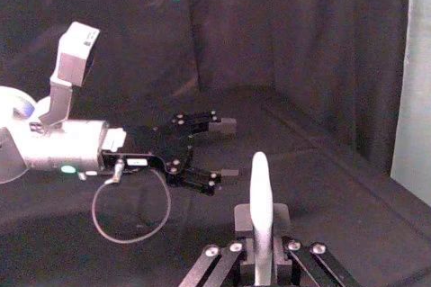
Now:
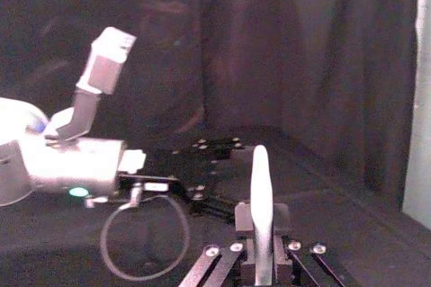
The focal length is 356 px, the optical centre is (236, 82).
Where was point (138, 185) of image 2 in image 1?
[119, 162]
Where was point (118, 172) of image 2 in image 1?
[101, 150]
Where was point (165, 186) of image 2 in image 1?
[145, 161]
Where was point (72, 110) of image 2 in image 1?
[49, 100]
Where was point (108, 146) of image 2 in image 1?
[90, 127]
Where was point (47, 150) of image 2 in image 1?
[33, 135]
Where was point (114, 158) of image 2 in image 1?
[96, 139]
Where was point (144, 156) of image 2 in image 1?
[124, 134]
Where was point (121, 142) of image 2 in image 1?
[102, 122]
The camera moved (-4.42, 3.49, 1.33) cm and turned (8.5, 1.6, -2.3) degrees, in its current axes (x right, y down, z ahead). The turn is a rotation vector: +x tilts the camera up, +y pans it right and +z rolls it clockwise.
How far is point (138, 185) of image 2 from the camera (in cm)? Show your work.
In image 1: (119, 162)
Lens distortion: small
With the camera's turn undone = (119, 162) rotated by (-8.5, -1.6, 2.3) degrees = (98, 216)
Shift in x = 98 − 138 = -40 px
Pixels from centre = 98 − 236 = -138 px
Depth = (focal length × move right − pixels from centre × move ahead) ÷ shift = (356 × (-4.42) − (-138) × 1.33) ÷ (-40) = (-1573.52 − (-183.54)) ÷ (-40) = -1389.98 ÷ (-40) = 34.7 cm
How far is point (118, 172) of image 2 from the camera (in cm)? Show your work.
In image 1: (101, 150)
Lens distortion: small
With the camera's turn undone = (101, 150) rotated by (-8.5, -1.6, 2.3) degrees = (80, 202)
Shift in x = 80 − 118 = -38 px
Pixels from centre = 80 − 236 = -156 px
Depth = (focal length × move right − pixels from centre × move ahead) ÷ shift = (356 × (-4.42) − (-156) × 1.33) ÷ (-38) = (-1573.52 − (-207.48)) ÷ (-38) = -1366.04 ÷ (-38) = 35.9 cm
